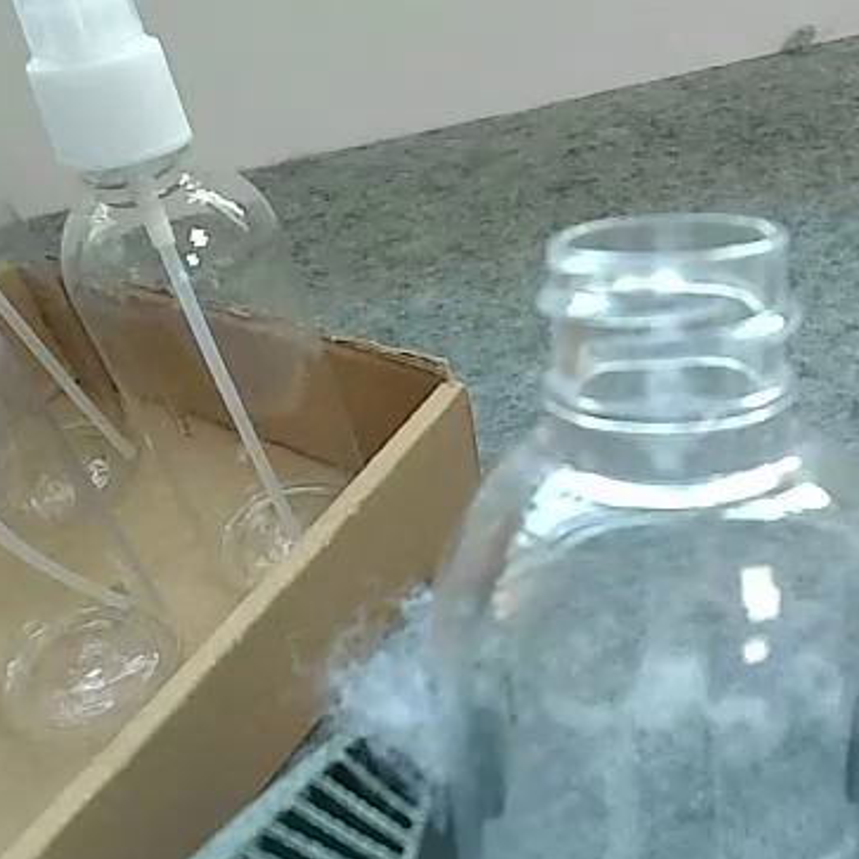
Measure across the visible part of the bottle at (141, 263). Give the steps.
Actual size ≈ 3.9 cm
Edges: (73, 297), (265, 203)
Size in the image = √((265 − 73)² + (297 − 203)²) = 214 px
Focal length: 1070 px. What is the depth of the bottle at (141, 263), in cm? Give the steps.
Distance = focal length × actual size / size in the image = 1070 × 3.9 / 214 = 19.5 cm
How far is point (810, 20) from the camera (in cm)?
42.3
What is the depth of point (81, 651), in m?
0.24
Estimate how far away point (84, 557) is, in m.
0.26
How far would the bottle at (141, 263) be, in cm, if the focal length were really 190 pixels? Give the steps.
Distance = focal length × actual size / size in the image = 190 × 3.9 / 214 = 3.5 cm
